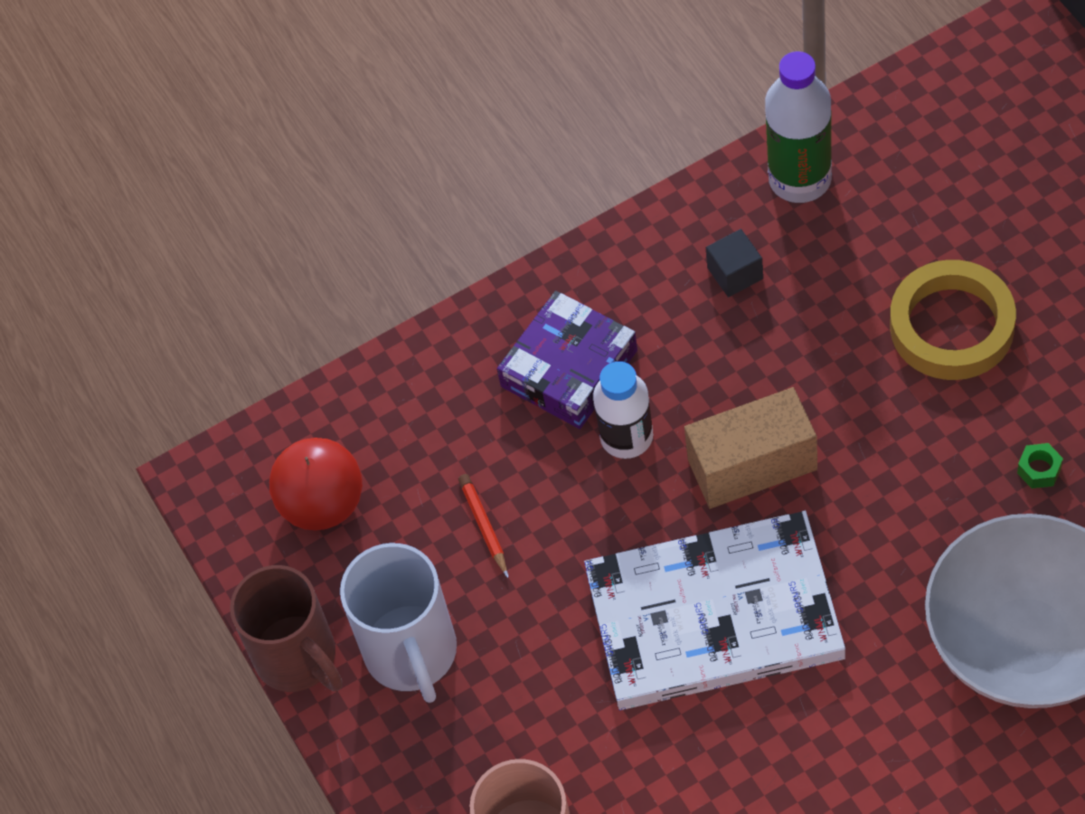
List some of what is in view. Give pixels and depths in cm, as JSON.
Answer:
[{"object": "bowl", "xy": [1014, 610], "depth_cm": 217.4}, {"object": "box", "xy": [751, 448], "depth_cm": 220.7}]

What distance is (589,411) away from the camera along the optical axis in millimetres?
2299

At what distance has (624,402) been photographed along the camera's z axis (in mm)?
2214

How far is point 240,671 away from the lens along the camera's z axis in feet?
10.544

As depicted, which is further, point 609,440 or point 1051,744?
point 609,440

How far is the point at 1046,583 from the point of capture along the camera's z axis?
2.178m

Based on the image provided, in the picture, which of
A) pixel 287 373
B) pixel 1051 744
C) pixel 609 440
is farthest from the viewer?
pixel 287 373

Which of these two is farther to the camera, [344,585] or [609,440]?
[609,440]

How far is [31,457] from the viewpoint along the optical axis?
339.0 cm

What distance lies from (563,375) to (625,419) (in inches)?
3.59

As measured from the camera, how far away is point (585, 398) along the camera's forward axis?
7.471 feet

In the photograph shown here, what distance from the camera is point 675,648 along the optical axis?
2.169m

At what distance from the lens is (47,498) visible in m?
3.358

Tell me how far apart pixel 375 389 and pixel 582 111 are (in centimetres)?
130.2

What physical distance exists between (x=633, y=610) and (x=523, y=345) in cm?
26.6

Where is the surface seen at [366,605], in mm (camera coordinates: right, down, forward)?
(-144, 162, 2191)

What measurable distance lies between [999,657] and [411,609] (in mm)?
483

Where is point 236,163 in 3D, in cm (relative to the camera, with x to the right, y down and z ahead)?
(-41.0, -32.6, 358.4)
